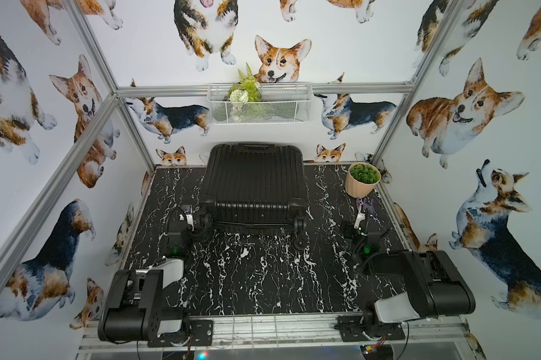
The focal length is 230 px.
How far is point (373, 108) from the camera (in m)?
1.04
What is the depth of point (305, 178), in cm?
118.4
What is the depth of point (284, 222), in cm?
84.8
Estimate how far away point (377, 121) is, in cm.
110.1
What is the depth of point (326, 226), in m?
1.01
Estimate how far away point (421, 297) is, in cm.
45.7
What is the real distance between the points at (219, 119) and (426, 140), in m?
0.82
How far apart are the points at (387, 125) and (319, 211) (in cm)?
53.1
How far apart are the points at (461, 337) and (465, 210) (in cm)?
40.3
